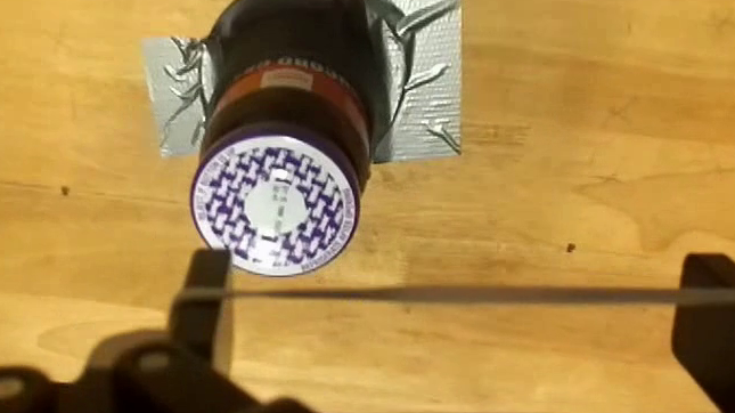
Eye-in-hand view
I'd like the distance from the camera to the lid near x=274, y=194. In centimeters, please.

32 centimeters or so.

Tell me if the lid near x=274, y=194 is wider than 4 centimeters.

Yes.

